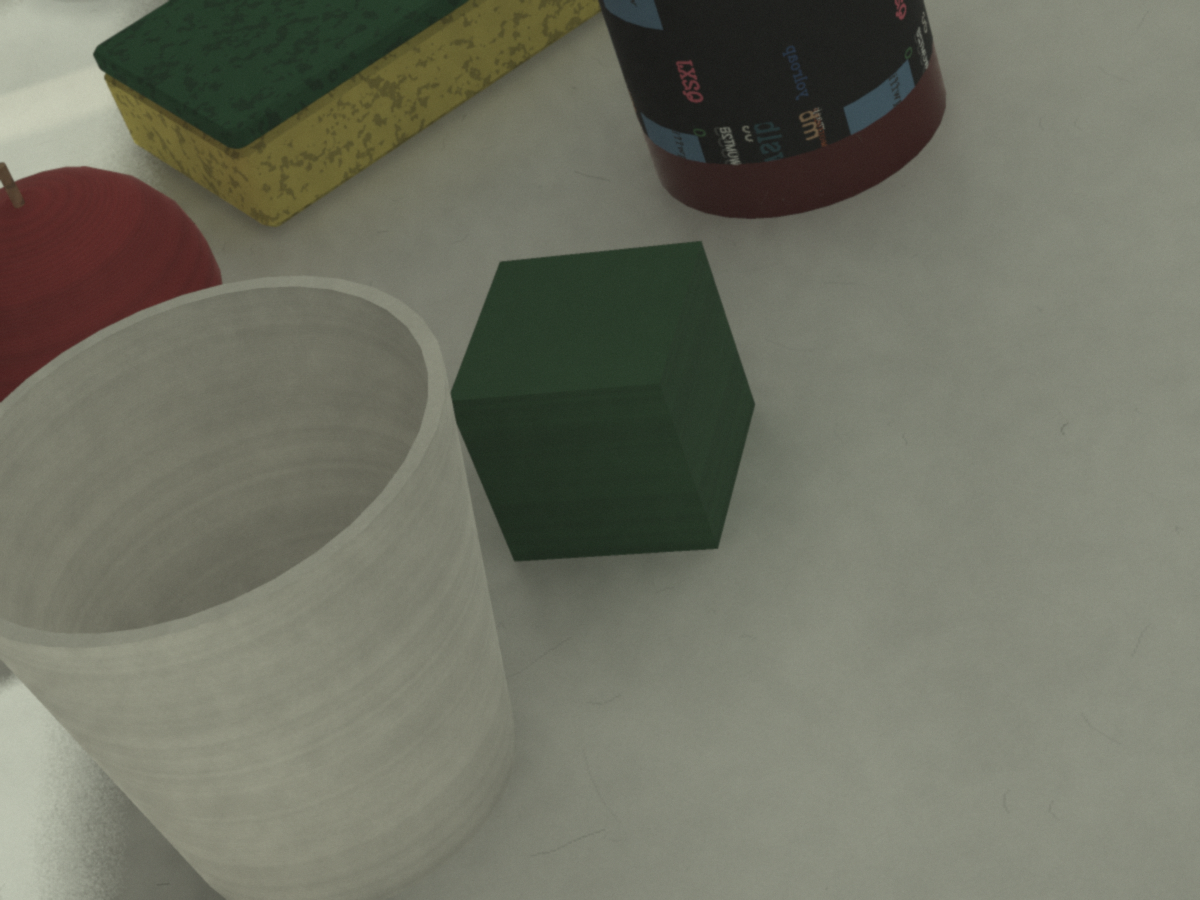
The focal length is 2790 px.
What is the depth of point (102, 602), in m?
0.504
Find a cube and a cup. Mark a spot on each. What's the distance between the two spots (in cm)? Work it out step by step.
Cube: at (605, 403), depth ≈ 51.4 cm
Cup: at (306, 672), depth ≈ 44.2 cm
Difference in the image plane ≈ 6.5 cm
Depth difference = 51.4 - 44.2 = 7.2 cm
Straight-line distance = sqrt(difference in the image plane^2 + depth difference^2) = sqrt(6.5^2 + 7.2^2) = 9.7 cm
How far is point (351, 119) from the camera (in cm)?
66.4
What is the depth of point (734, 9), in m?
0.576
